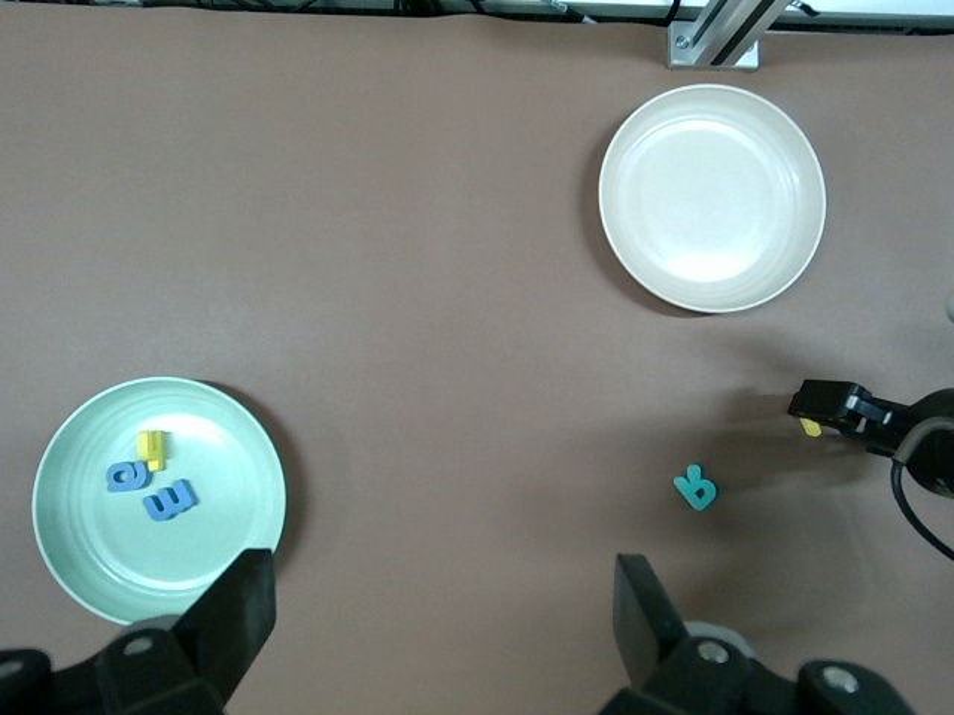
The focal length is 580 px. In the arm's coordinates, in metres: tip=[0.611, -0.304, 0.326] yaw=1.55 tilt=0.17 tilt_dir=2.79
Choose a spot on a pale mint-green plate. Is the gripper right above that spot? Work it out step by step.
Pale mint-green plate: pixel (134, 566)
Spot straight below the gripper: (450, 465)
Gap right in the picture ≈ -0.261 m
Gap up in the picture ≈ -0.077 m
Picture right, in the arm's axes = (cos(yaw), sin(yaw)) = (cos(1.55), sin(1.55)) = (0.021, 1.000)
Picture up, in the arm's axes = (-sin(yaw), cos(yaw)) = (-1.000, 0.021)
Move = gap right * picture right + gap up * picture up = -0.261 * (0.021, 1.000) + (-0.077) * (-1.000, 0.021) = (0.072, -0.263) m
Goal = tip + move = (0.611, -0.304) + (0.072, -0.263) = (0.683, -0.567) m
Distance to move = sqrt(0.072^2 + (-0.263)^2) = 0.273 m
Lined up (within 0.02 m)? 0.273 >= 0.02, so no
